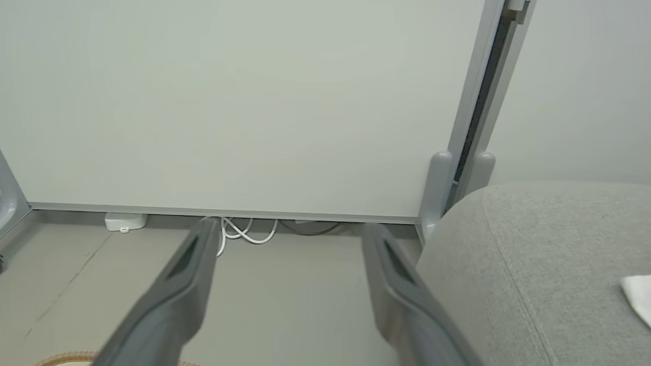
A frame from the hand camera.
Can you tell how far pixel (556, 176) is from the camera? It's roughly 75.4 centimetres from the lens.
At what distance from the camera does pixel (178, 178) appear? It's 76.4 centimetres away.
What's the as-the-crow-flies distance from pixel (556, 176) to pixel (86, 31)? They're about 91.7 centimetres apart.
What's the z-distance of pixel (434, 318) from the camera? Roughly 7.1 centimetres from the viewpoint.
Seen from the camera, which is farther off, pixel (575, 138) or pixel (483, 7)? Pixel (575, 138) is further.
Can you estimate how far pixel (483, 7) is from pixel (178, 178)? Just about 64.1 centimetres.
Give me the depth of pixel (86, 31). Roughly 60.5 centimetres.
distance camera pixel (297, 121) About 69.5 centimetres.
